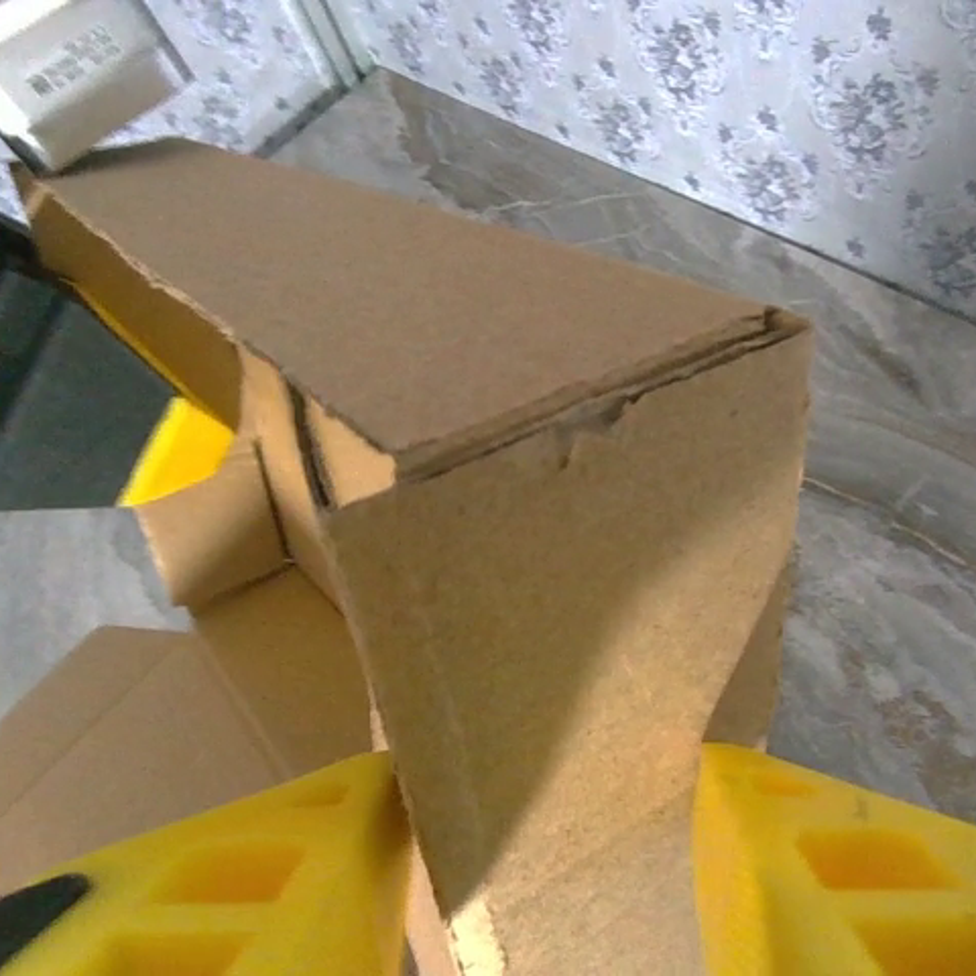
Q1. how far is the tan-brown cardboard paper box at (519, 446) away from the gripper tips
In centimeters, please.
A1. 5.3 centimeters.

